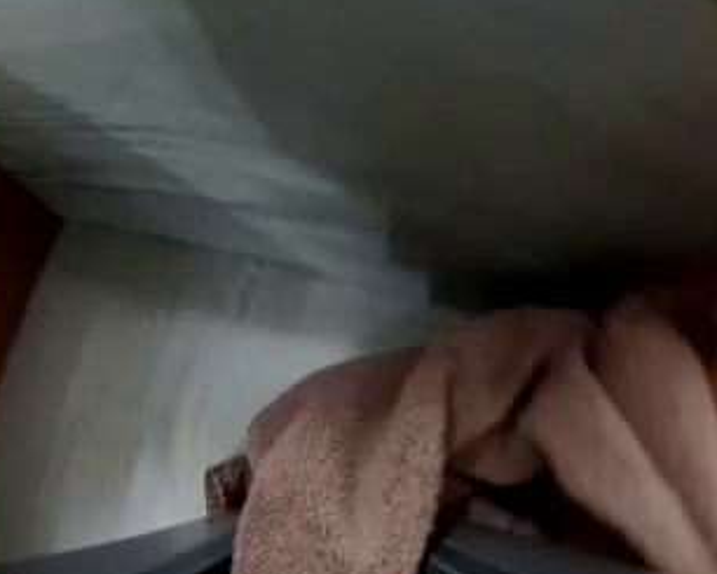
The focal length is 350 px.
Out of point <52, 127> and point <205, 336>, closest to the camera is point <52, 127>.
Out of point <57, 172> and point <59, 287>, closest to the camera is point <57, 172>.
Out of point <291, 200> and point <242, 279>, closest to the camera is point <291, 200>.
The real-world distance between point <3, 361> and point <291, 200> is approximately 13.2 centimetres.
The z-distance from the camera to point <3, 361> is 9.8 centimetres.
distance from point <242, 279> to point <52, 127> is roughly 7.7 centimetres
